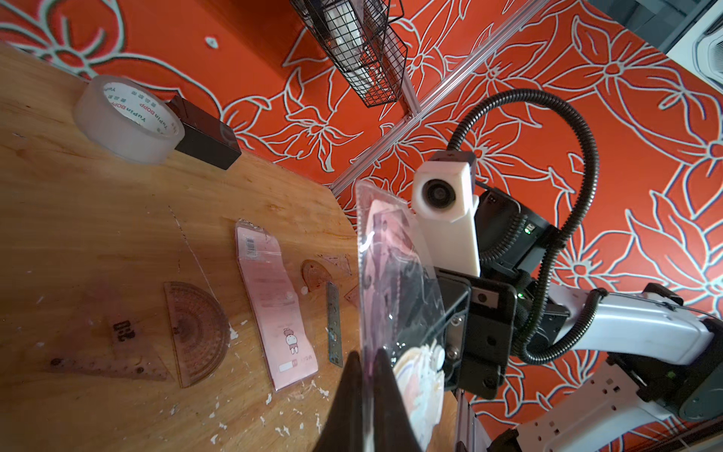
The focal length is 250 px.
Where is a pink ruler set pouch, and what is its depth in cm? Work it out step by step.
Location: (269, 289)
Opposite edges: (252, 224), (297, 381)
Span in the image = √((297 − 252)² + (381 − 224)²) = 163 px
Actual span ≈ 22.1 cm
Depth = focal length × actual span ÷ span in the image = 250 × 22.1 ÷ 163 = 33.9 cm
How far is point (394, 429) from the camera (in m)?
0.06
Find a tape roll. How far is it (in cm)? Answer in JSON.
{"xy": [121, 116], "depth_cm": 28.7}
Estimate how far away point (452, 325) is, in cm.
16.7
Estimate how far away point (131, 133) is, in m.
0.30
